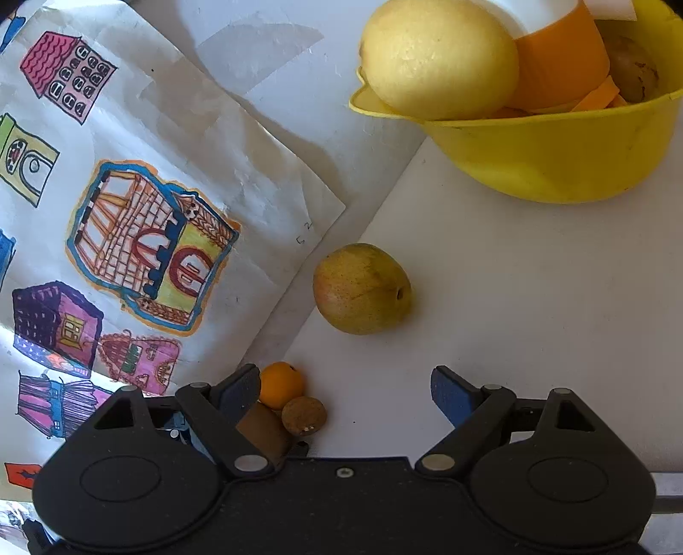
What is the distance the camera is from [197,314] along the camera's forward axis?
0.184 m

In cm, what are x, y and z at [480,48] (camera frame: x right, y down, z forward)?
(4.2, -7.7, 7.1)

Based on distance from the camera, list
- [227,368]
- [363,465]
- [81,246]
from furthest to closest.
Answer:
1. [227,368]
2. [81,246]
3. [363,465]

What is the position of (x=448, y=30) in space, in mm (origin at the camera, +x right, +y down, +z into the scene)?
(31, -80, 68)

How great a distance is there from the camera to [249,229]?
0.188 meters

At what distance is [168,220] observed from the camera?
0.513ft

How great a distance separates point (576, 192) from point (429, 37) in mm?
107

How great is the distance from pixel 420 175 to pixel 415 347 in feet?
0.432

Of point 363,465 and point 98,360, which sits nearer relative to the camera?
point 363,465

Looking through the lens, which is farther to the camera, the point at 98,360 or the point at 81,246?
the point at 98,360

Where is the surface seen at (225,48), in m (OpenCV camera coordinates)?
(-0.070, -0.143, 0.135)

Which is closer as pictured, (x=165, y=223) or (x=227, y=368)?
(x=165, y=223)

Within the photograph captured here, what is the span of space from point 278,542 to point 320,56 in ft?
0.764

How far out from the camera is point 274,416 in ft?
0.636

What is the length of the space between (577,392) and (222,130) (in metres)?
0.229

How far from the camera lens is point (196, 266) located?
174mm

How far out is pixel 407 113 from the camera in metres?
0.105

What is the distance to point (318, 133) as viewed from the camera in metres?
0.193

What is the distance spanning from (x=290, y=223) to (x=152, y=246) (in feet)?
0.294

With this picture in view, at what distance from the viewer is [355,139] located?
208mm

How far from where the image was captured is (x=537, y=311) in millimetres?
143

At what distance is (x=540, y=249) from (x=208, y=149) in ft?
0.633

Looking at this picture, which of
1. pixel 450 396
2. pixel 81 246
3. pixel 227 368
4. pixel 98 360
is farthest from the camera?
pixel 227 368
